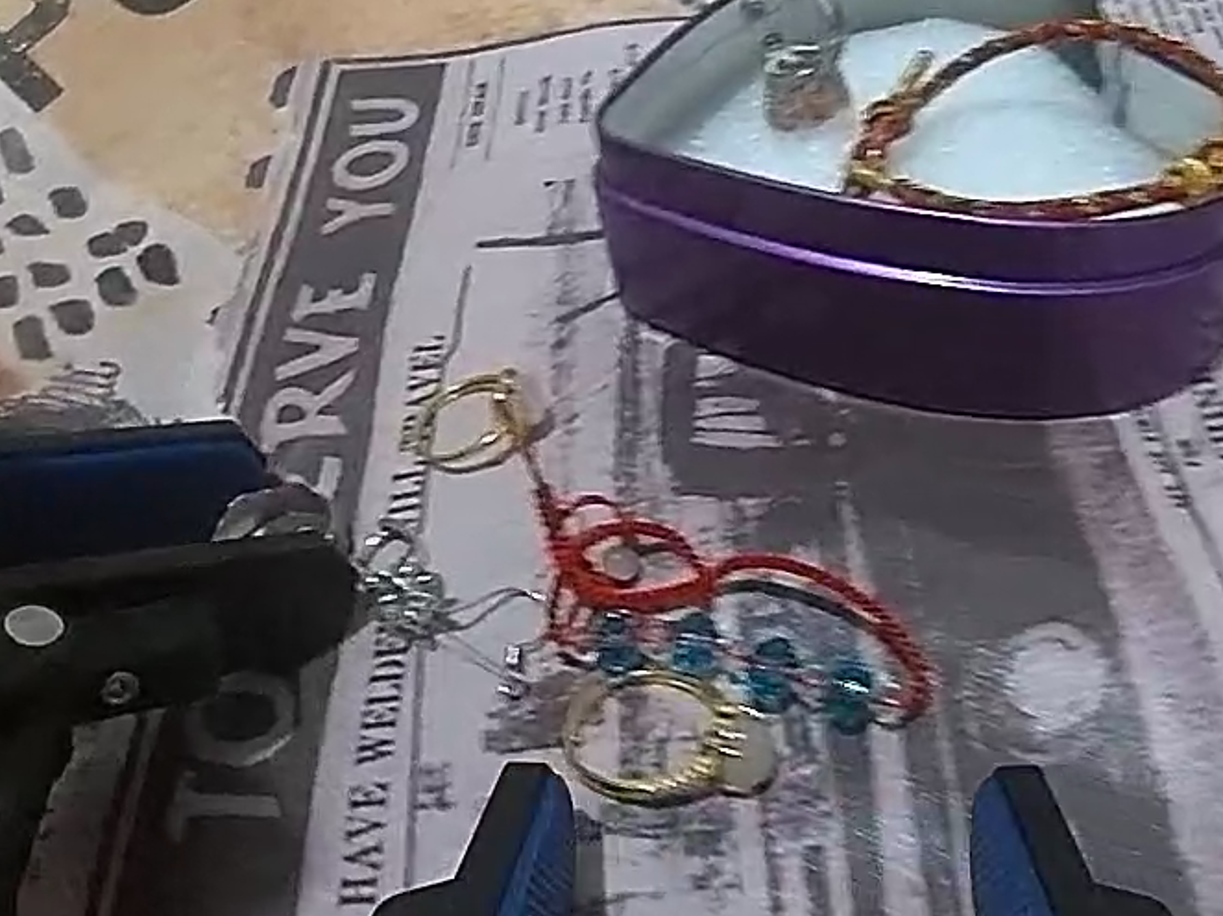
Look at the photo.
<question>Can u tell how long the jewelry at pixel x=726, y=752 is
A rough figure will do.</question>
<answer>1 inch</answer>
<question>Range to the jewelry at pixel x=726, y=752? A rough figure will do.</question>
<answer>5 inches</answer>
